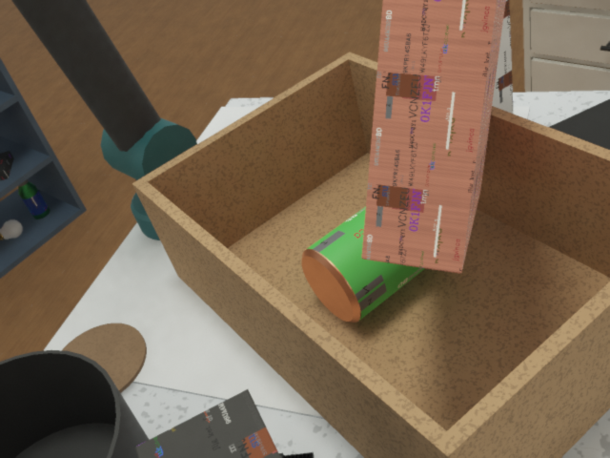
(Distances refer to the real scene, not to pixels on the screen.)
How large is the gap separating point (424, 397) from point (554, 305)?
13.3 centimetres

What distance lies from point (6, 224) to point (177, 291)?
1.345 metres

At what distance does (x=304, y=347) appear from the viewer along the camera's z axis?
0.465 meters

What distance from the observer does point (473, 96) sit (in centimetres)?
37.1

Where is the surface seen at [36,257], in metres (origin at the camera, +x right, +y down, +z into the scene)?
(-0.700, 0.073, 1.813)

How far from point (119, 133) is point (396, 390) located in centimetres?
39.7

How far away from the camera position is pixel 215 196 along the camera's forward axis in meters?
0.669

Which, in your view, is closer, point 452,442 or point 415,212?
point 452,442

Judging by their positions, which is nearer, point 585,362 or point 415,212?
point 415,212

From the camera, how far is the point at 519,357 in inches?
20.96

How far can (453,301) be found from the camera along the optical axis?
589mm

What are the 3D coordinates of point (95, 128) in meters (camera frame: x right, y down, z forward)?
(-0.682, -0.328, 2.263)

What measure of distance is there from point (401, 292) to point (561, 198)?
0.154m

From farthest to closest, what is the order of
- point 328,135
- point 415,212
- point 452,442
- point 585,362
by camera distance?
point 328,135, point 585,362, point 415,212, point 452,442

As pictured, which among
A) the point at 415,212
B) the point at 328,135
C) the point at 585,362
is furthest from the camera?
the point at 328,135

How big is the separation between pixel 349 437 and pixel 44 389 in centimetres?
24.5

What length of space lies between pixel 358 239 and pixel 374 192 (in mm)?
165

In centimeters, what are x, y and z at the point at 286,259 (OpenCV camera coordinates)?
(-1.8, 2.9, 67.5)

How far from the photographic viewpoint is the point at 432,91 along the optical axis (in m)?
0.376

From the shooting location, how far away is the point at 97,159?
2111mm

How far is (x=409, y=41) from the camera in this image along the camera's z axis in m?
0.373

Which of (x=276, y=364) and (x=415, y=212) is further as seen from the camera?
(x=276, y=364)

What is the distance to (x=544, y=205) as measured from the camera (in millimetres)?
584
